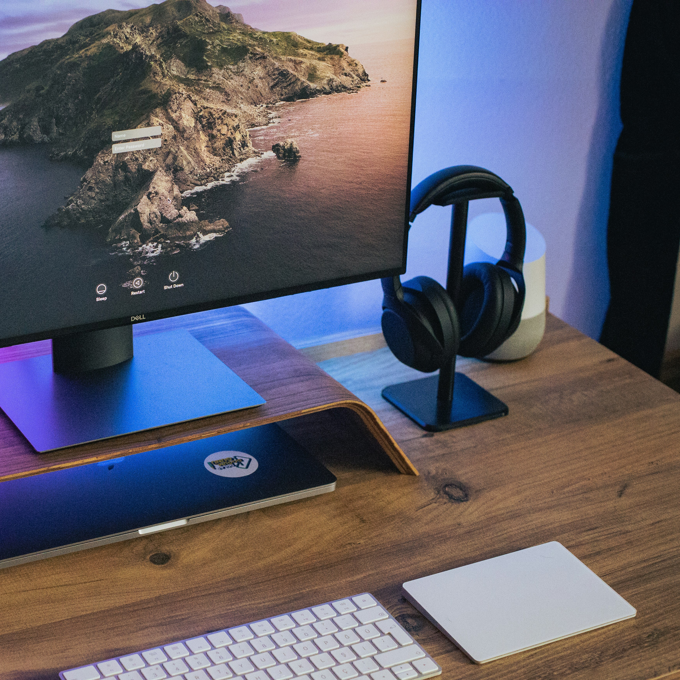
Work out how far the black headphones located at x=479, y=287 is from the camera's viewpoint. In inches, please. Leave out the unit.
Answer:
62.2
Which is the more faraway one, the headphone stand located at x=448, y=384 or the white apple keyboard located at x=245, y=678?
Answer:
headphone stand
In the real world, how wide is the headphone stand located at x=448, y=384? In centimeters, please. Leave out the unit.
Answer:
12.4
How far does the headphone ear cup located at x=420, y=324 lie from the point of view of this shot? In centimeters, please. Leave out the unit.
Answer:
152.1
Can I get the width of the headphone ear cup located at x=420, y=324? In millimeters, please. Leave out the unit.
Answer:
71
